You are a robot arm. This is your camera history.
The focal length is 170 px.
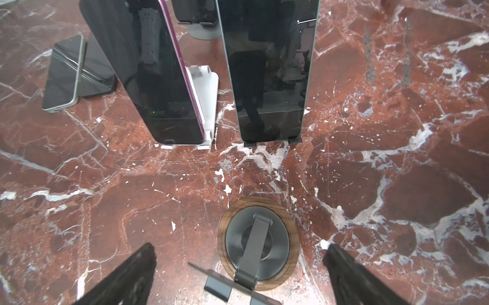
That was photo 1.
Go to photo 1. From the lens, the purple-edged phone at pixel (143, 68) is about 162 millimeters away.
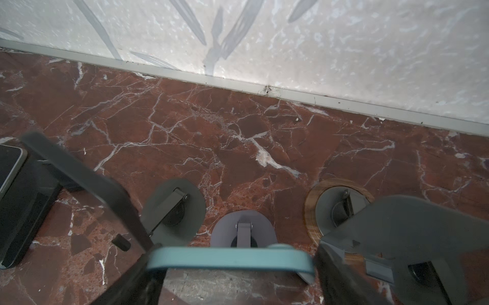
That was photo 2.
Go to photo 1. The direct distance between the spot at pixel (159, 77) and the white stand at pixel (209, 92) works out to 99 millimeters.
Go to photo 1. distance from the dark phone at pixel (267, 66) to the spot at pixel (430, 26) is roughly 272 millimeters
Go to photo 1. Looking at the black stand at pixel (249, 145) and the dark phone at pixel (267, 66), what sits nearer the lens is the dark phone.
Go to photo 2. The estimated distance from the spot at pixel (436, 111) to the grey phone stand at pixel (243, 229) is 348 millimeters.
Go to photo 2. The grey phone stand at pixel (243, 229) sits 209 millimeters from the camera.
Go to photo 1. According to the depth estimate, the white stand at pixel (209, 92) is 259 millimeters from the camera.
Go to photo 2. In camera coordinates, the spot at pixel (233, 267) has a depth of 65 millimeters.
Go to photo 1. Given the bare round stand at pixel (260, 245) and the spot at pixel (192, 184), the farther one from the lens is the spot at pixel (192, 184).
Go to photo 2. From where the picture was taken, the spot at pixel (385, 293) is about 188 millimeters away.
